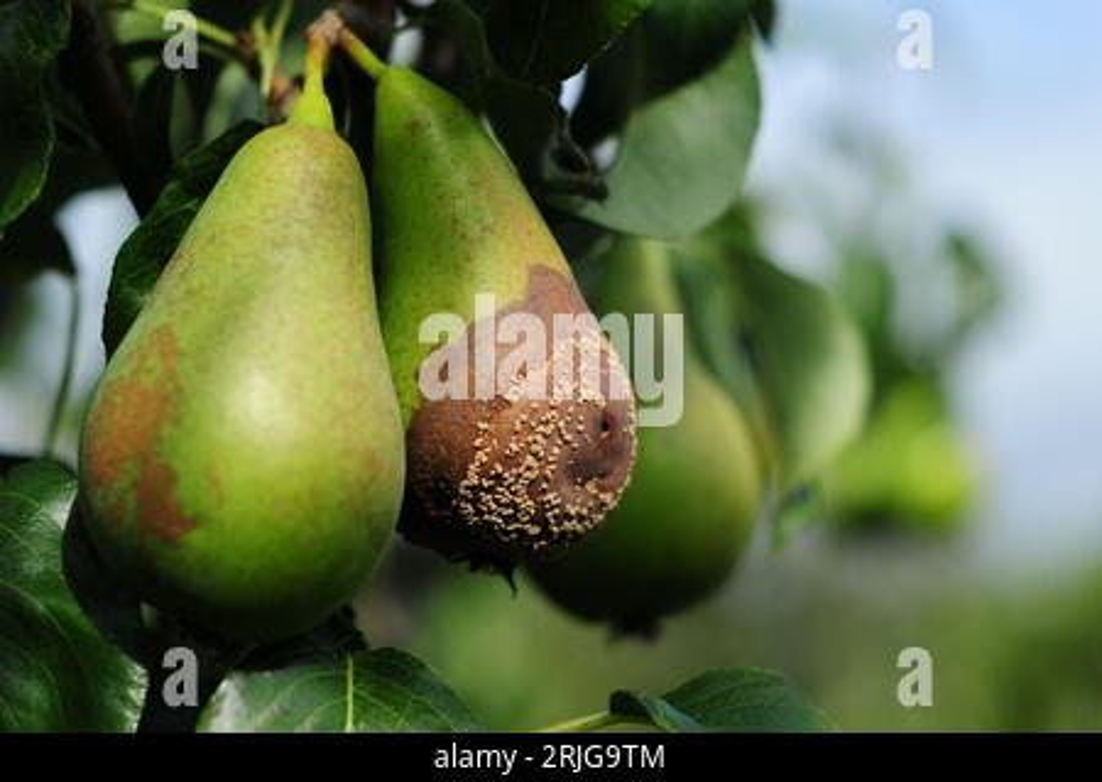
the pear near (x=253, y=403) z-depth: 19 inches
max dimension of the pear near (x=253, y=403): 4 inches
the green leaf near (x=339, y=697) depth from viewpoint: 21 inches
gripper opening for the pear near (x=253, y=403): 2 inches
